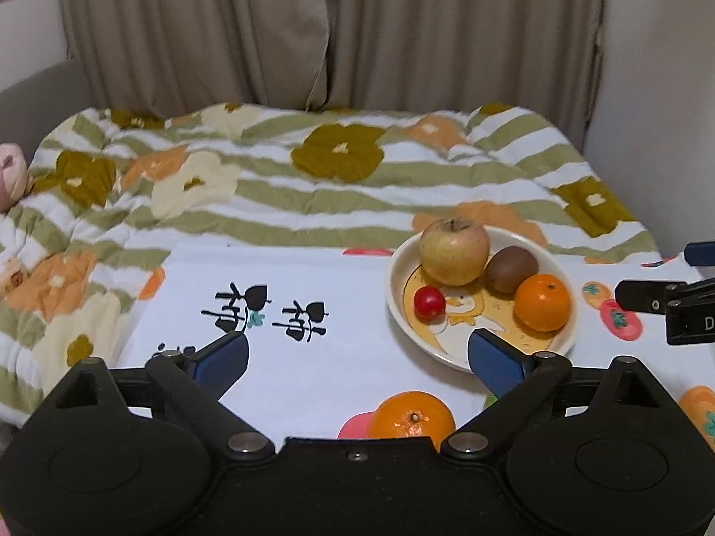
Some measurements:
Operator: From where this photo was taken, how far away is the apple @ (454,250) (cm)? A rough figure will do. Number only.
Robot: 35
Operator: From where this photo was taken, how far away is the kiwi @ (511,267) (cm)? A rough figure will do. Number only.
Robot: 36
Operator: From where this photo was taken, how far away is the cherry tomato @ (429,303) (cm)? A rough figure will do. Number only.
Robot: 33
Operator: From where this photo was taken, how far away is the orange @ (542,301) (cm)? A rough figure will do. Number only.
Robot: 31
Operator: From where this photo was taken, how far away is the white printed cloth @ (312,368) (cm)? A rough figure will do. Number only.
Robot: 31
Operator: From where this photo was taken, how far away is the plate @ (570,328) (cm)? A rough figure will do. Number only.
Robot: 30
